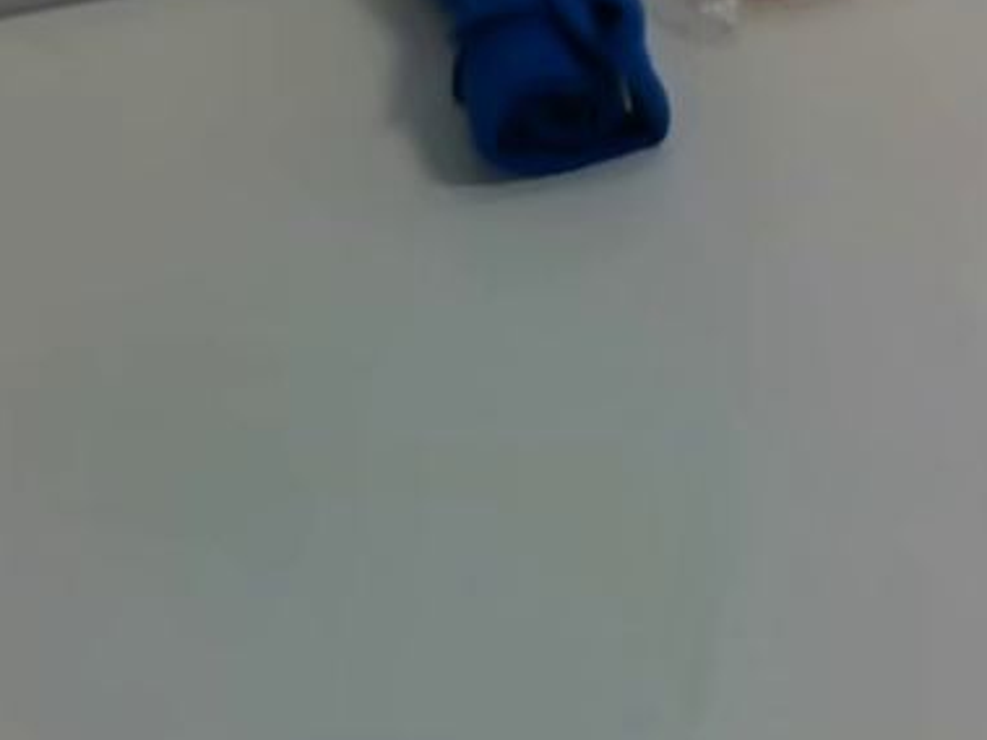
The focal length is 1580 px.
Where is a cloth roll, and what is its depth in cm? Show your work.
Location: (537, 50)
Edges: (455, 61), (640, 8)
Size in the image = √((640 - 455)² + (61 - 8)²) = 192 px
Real size ≈ 5.1 cm
Depth = focal length × real size / size in the image = 1580 × 5.1 / 192 = 42.0 cm
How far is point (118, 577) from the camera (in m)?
0.36
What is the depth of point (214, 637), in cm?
35.0
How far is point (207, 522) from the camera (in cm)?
36.9
